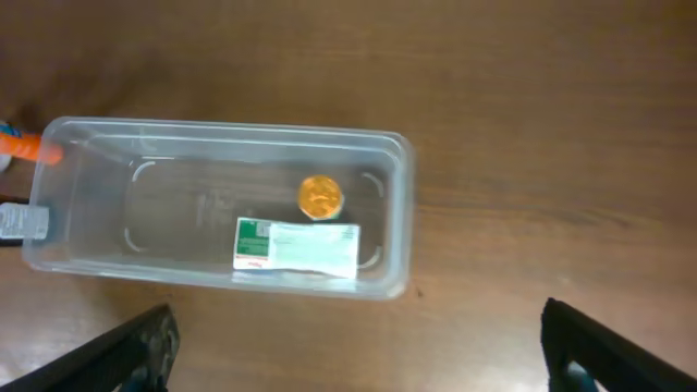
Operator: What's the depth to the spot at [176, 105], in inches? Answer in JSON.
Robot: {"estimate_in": 16.2}
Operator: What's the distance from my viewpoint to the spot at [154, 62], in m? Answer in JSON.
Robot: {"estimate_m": 0.423}
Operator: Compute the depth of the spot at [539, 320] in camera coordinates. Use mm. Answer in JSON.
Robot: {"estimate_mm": 353}
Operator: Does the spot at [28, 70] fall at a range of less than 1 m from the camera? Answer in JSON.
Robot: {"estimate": true}
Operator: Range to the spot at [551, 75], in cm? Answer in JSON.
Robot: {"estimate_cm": 39.0}
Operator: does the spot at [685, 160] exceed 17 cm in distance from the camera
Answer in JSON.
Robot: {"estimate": true}
